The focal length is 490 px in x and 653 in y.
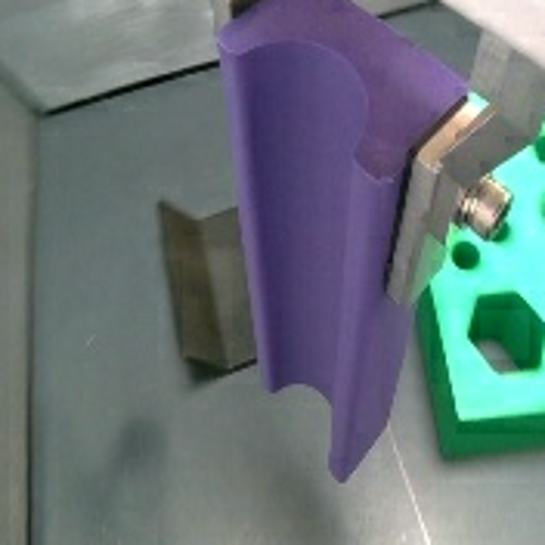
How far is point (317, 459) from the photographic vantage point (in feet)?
1.099

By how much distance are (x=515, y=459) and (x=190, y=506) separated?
0.224m

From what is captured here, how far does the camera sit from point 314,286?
0.220m

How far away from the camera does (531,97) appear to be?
9.4cm

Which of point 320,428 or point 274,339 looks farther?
point 320,428

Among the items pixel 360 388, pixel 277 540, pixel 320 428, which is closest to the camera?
pixel 360 388

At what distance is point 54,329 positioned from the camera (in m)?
0.406

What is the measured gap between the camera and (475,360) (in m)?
0.304

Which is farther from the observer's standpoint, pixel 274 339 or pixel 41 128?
pixel 41 128

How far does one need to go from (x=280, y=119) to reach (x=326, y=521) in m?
0.222

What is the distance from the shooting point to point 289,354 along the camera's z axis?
9.99 inches

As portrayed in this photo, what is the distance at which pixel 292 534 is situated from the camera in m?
0.314

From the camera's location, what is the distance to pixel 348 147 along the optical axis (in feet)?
0.529

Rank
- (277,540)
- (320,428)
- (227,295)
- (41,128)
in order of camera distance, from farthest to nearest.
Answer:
(41,128) > (227,295) > (320,428) > (277,540)

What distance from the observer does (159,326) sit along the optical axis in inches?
15.68

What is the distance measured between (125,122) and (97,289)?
0.163 metres

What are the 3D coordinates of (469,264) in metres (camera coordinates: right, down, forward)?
(0.149, -0.004, 0.359)

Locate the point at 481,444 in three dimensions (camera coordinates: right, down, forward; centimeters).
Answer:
(13.9, 8.5, 31.1)

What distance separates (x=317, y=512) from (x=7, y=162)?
1.240 ft

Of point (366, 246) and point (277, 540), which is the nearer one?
point (366, 246)

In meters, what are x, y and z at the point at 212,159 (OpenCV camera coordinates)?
(-0.059, -0.083, 0.483)

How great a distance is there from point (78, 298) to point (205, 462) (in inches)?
6.43

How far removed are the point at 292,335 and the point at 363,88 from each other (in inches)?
4.93
